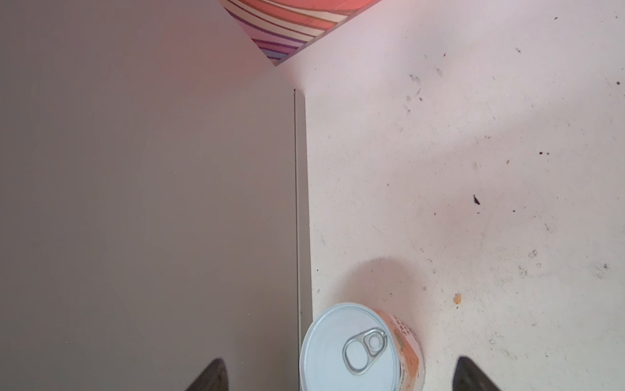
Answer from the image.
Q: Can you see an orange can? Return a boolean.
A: True
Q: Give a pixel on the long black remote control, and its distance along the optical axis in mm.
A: I can't find the long black remote control in this picture.
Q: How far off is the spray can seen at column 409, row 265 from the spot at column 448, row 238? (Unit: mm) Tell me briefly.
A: I can't tell, because I don't see any spray can.
